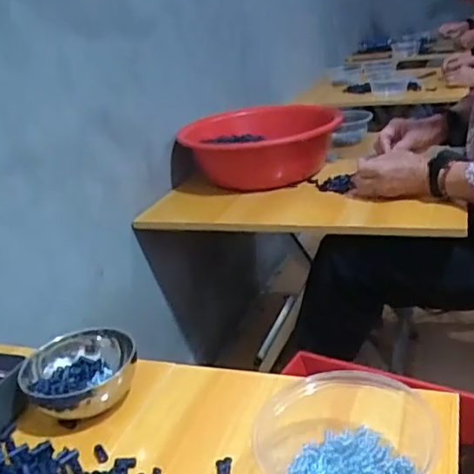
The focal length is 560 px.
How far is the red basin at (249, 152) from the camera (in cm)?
118.6
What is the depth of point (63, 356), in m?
0.538
